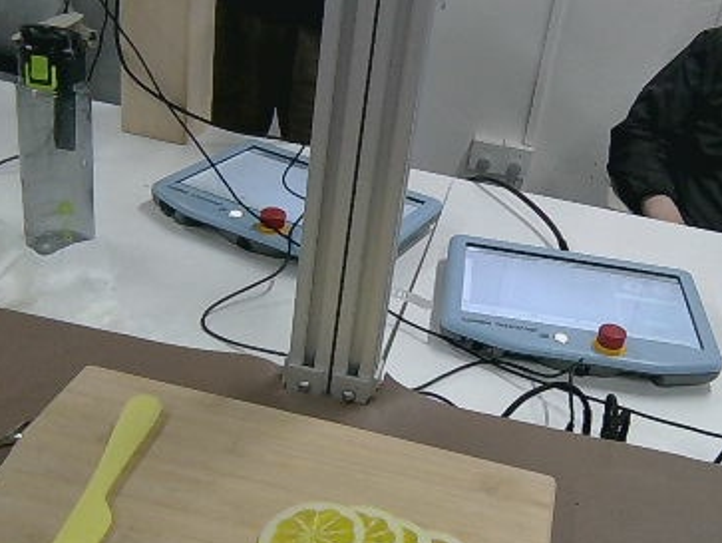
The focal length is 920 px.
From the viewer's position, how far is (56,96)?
932mm

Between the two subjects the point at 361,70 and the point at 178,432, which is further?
the point at 178,432

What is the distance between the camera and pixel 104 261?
1.001 meters

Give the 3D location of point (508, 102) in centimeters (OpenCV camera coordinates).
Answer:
(41.5, -47.8, 257.7)

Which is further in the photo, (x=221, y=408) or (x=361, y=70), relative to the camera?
(x=221, y=408)

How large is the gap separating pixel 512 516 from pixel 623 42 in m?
2.104

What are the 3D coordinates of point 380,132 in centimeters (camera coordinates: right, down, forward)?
(1.3, -8.5, 57.0)

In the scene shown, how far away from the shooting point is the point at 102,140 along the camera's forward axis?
1.306 meters

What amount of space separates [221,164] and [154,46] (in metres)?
0.199

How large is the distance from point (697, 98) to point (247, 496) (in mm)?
1387

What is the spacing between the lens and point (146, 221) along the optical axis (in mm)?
1118

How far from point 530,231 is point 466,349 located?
0.320 meters

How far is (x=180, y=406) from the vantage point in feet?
2.055

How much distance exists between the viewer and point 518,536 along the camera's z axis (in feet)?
1.803

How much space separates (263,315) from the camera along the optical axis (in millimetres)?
964

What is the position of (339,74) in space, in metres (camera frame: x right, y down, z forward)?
(-0.012, -0.118, 0.560)

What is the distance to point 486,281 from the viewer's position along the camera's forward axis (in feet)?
3.367

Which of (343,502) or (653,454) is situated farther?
(653,454)

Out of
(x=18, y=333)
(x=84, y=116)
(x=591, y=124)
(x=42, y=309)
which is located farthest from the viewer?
(x=591, y=124)

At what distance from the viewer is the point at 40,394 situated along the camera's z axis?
25.42 inches

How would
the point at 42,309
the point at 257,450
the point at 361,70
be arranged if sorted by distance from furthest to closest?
the point at 42,309
the point at 257,450
the point at 361,70

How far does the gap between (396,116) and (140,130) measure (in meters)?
0.843

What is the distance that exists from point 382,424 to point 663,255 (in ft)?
2.275
